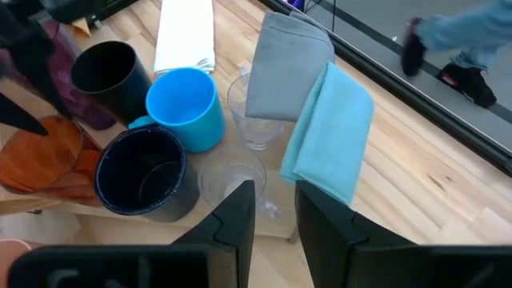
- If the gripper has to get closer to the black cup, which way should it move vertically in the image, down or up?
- Up
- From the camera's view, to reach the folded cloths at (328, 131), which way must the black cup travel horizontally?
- Right
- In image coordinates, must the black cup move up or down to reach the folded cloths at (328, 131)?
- Down
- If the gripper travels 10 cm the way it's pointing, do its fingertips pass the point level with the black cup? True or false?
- False
